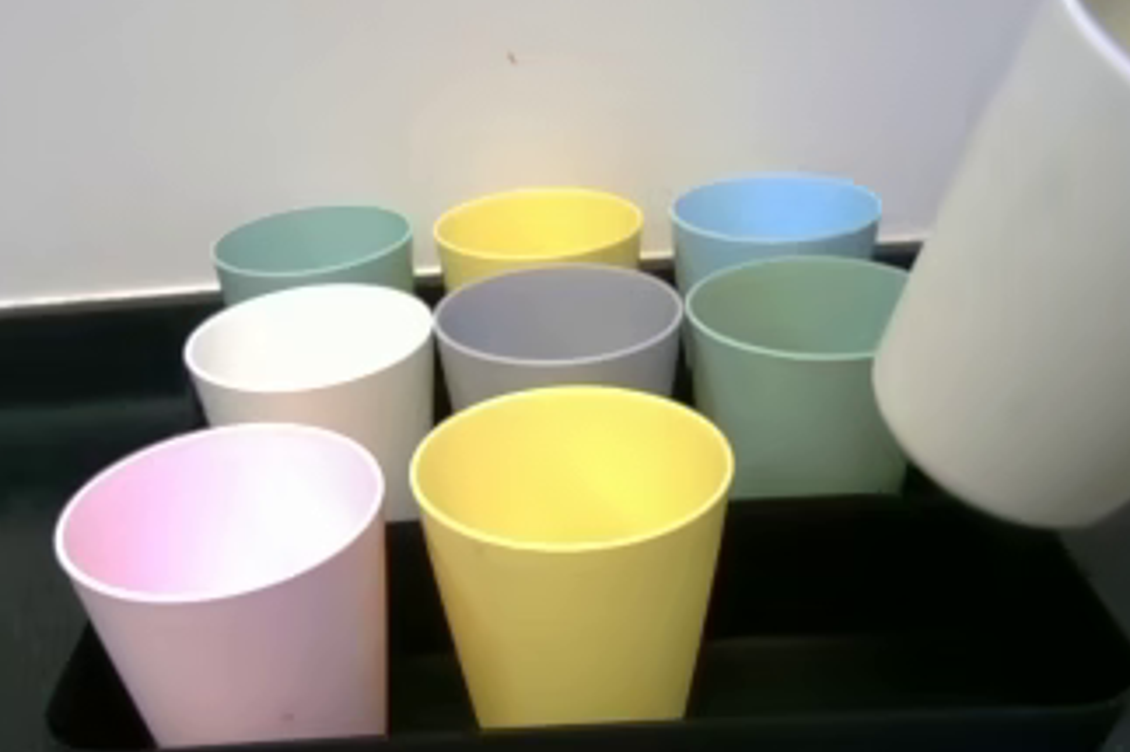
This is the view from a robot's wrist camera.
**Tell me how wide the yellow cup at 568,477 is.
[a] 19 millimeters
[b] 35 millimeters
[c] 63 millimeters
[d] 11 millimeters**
c

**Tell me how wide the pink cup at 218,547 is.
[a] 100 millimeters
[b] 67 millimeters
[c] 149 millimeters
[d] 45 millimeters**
b

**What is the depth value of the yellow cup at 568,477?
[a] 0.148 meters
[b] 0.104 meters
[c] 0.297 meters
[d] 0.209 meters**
c

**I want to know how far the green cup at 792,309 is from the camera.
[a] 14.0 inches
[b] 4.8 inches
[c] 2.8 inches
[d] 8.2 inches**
a

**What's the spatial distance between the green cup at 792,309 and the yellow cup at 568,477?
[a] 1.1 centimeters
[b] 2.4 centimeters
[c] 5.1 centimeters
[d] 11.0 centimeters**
d

